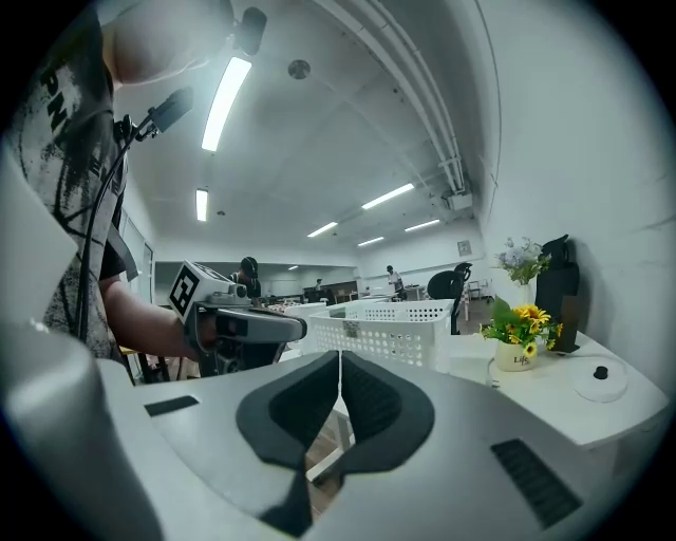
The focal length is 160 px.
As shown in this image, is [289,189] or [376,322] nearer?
[376,322]

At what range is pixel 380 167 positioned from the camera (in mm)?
3189

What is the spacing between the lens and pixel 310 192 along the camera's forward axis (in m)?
3.966

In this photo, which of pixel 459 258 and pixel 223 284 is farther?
pixel 459 258

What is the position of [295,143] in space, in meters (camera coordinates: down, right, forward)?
(-2.361, -0.820, 2.385)

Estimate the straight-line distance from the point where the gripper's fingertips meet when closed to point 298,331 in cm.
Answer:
7.3

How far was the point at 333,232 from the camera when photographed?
6116 mm

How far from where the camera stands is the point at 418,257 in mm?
5469

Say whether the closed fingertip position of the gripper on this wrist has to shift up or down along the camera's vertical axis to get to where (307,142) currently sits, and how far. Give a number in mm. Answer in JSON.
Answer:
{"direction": "up", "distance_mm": 2433}

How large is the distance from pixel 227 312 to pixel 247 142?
3.418 m

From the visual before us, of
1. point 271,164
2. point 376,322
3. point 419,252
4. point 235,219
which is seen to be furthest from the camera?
point 419,252

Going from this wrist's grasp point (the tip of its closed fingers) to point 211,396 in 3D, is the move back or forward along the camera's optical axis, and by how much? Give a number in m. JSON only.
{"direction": "back", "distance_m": 0.065}

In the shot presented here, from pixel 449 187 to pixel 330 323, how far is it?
4742 millimetres

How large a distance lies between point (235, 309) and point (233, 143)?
3.463 m

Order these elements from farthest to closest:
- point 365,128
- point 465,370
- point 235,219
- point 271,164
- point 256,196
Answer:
point 235,219, point 256,196, point 271,164, point 365,128, point 465,370

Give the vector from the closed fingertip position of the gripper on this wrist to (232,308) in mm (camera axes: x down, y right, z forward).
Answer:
(-6, -136, 81)

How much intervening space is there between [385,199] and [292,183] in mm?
2240

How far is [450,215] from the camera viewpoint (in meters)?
4.647

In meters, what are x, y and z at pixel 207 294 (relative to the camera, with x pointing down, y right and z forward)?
(0.027, -0.167, 0.167)

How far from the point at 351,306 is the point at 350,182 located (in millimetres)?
3928

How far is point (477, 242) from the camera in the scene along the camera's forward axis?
4579mm

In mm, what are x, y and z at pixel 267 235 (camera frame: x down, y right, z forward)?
(-1264, -2438, 5027)

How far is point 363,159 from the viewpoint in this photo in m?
2.943

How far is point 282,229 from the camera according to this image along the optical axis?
547.2cm

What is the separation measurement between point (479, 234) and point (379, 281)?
407.4 centimetres

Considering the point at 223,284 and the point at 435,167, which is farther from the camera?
the point at 435,167

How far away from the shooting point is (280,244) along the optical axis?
5233 millimetres
